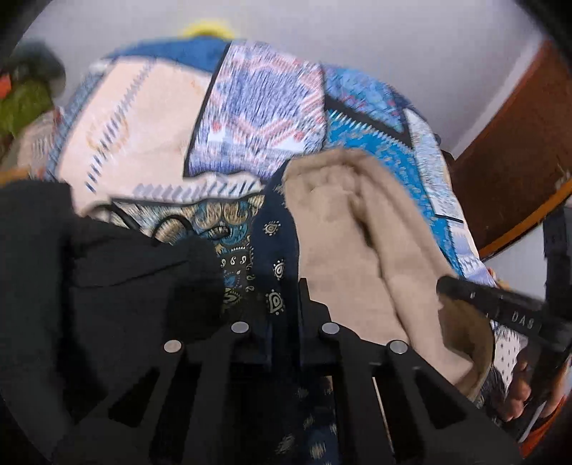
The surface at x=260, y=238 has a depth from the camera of 13.9 cm.
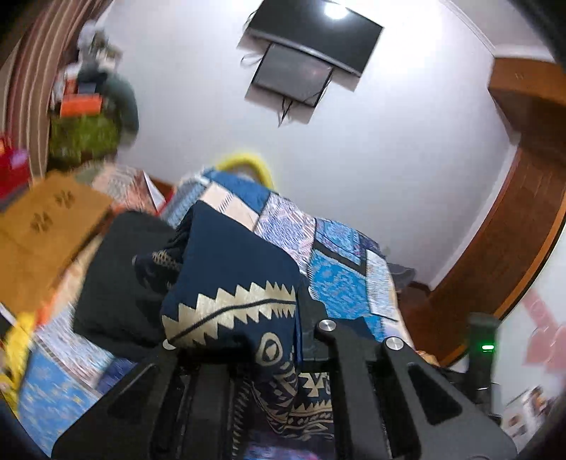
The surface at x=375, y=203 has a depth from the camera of 146.4 cm.
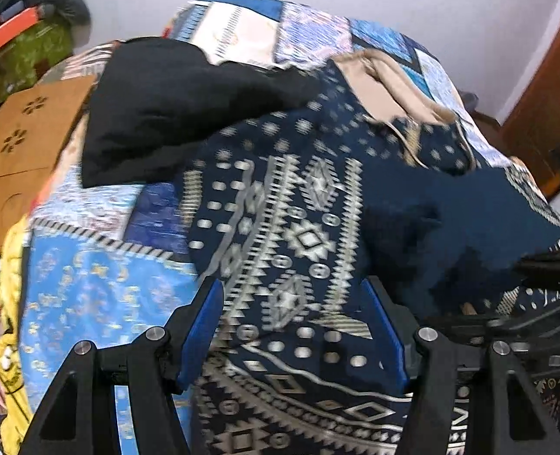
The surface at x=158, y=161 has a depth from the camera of 23.4 cm.
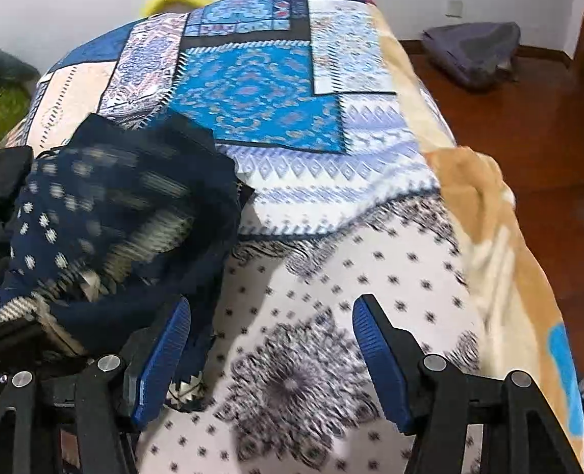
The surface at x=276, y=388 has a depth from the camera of 17.0 cm.
